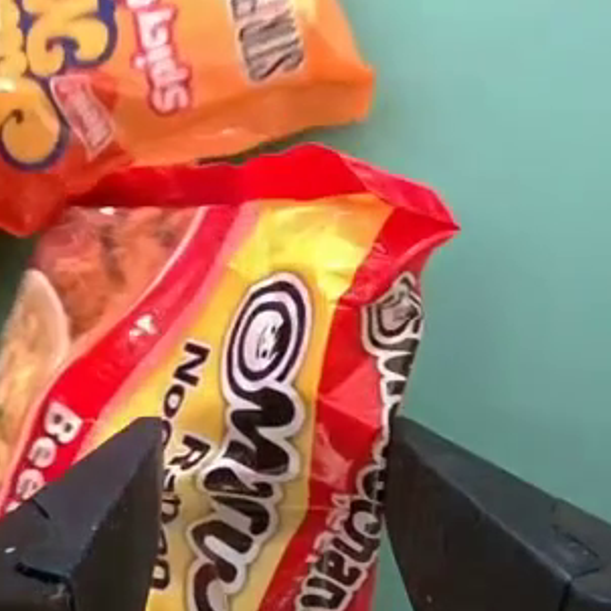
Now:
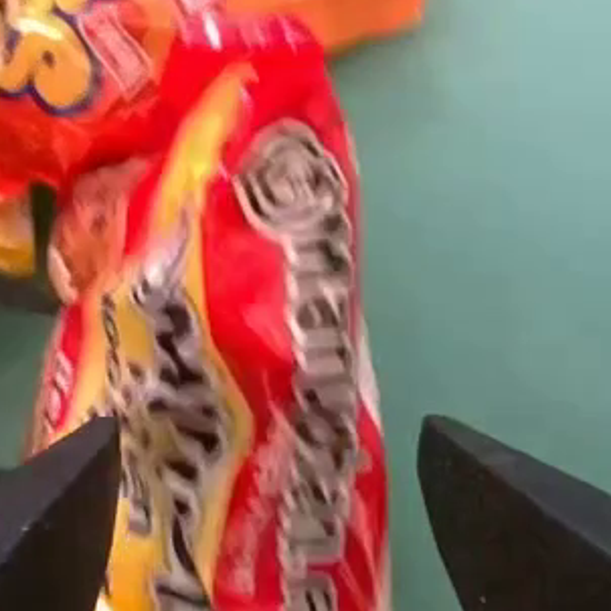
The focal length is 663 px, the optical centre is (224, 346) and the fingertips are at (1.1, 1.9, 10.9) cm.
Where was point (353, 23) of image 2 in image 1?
[306, 114]
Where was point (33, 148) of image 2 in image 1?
out of view
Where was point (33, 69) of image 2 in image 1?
[1, 124]
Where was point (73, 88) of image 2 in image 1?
[40, 144]
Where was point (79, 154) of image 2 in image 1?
[42, 207]
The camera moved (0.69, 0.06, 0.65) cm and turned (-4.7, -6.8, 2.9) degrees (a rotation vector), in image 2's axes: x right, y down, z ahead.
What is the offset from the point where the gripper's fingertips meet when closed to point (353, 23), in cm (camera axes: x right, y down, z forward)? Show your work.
Same point in image 1: (306, 114)
Lens distortion: small
Corrected for the turn = (306, 114) rotated by (4.7, 6.8, -2.9) degrees = (378, 39)
Shift in x = 378 - 353 = 25 px
Pixels from centre = 378 - 224 = 154 px
Depth = (focal length · move right - pixels from centre · move ahead) / shift = (663 · 0.69 - 154 · 0.65) / 25 = (457.47 - 100.1) / 25 = 357.37 / 25 = 14.3 cm
Right of the camera = (x - centre x) · depth / focal length = (353 - 224) · 14.3 / 663 = 2.8 cm
Down from the camera = (y - centre y) · depth / focal length = (23 - 346) · 14.3 / 663 = -7.0 cm
Offset = (right, down, depth) - fingertips = (2.8, -7.0, 14.3) - (1.1, 1.9, 10.9) = (1.7, -8.9, 3.4) cm
Would the fingertips close on that exact spot? no
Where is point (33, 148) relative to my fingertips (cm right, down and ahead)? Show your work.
Same point in image 1: out of view, so can't triangulate
Depth ≈ 17.1 cm
Right of the camera = (x - centre x) · depth / focal length = (33 - 224) · 17.1 / 663 = -4.9 cm
Down from the camera = (y - centre y) · depth / focal length = (148 - 346) · 17.1 / 663 = -5.1 cm
Offset = (right, down, depth) - fingertips = (-4.9, -5.1, 17.1) - (1.1, 1.9, 10.9) = (-6.0, -7.0, 6.2) cm
Would the fingertips close on that exact spot? no
